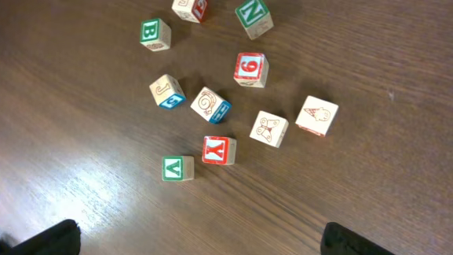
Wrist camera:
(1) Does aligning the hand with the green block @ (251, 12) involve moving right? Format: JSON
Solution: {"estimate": true}
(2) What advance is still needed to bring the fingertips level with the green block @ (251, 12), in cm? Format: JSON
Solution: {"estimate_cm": 24.6}
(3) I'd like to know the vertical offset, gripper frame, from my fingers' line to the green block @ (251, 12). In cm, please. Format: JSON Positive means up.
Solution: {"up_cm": 8.4}
